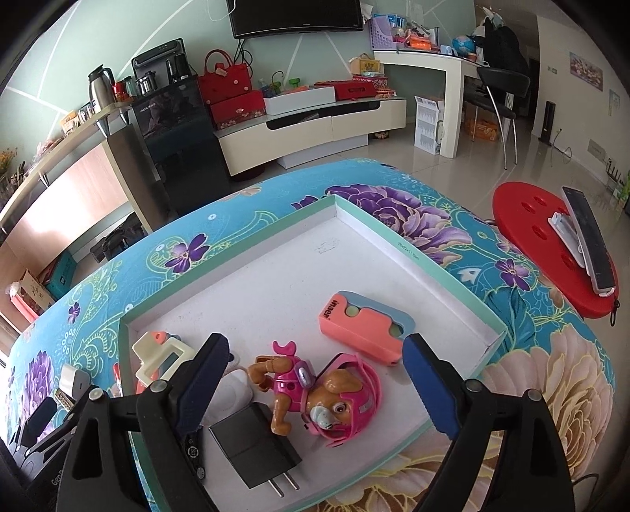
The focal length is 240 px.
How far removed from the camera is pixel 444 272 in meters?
0.18

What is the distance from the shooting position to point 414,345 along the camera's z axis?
0.314 feet

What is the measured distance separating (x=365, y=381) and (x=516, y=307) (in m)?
0.17

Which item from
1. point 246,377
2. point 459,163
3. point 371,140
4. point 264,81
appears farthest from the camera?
point 371,140

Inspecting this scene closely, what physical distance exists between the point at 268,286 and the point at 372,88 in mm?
1700

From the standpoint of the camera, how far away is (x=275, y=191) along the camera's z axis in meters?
0.34

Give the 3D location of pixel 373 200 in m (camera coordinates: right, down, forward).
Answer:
(0.077, -0.092, 0.300)

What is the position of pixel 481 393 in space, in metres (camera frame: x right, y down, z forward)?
(0.058, 0.042, 0.061)

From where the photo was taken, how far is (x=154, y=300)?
0.22 metres

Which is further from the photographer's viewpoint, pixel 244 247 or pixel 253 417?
pixel 244 247

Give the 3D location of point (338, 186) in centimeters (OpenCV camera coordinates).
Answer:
(3.6, -12.2, 33.3)

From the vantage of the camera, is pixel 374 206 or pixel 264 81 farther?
pixel 264 81

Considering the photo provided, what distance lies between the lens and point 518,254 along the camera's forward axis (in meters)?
0.21

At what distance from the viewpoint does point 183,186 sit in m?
1.03

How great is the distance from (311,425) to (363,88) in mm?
1752

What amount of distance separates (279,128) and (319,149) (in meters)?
0.32

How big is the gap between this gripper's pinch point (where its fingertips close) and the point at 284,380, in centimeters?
3.4

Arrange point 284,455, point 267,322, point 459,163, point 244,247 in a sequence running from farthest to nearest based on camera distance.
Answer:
point 459,163
point 244,247
point 267,322
point 284,455

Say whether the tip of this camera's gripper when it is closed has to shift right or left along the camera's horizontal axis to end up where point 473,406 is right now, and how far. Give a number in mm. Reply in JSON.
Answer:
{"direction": "right", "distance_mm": 50}

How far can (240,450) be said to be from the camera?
11.4cm

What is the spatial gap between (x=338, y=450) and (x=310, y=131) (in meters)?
1.40

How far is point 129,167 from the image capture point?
72.4 cm

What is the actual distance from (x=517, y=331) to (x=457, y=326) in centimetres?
6.5

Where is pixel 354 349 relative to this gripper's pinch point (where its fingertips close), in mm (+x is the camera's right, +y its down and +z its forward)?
(30, 23, 47)

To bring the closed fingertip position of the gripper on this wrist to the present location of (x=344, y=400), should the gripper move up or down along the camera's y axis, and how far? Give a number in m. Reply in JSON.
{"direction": "down", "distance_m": 0.037}

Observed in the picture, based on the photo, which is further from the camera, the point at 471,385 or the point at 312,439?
the point at 312,439

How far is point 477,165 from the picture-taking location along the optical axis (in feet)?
4.19
